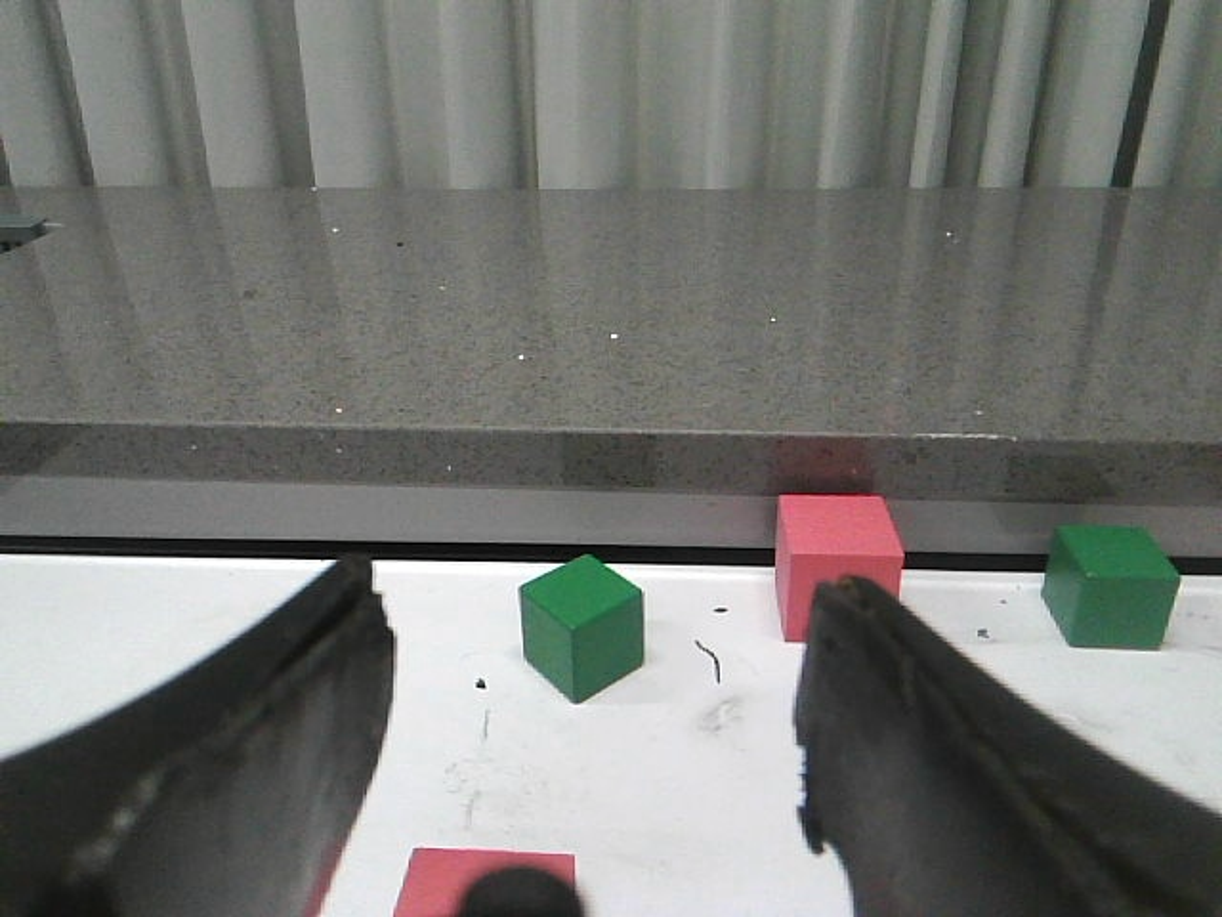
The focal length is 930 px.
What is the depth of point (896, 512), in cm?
56.9
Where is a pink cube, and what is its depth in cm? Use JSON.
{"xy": [829, 535], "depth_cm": 51.2}
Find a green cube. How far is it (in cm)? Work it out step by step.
Location: (583, 612)
Opposite edges: (556, 570), (612, 683)
Apparent size = sqrt((612 - 556)^2 + (683 - 570)^2) = 126 px
Actual size ≈ 6.6 cm
Depth = focal length * actual size / apparent size = 930 * 6.6 / 126 = 48.7 cm
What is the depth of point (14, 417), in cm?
58.2
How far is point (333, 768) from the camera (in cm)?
9.6
